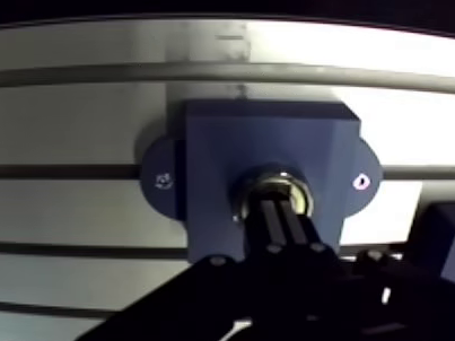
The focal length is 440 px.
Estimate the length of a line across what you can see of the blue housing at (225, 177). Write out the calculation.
Actual size ~ 11.5 cm
Opposite edges: (141, 185), (378, 163)
Size in pixels = sqrt((378 - 141)**2 + (185 - 163)**2) = 238 px
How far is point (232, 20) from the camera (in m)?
0.178
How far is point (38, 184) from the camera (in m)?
0.215
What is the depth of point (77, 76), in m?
0.195
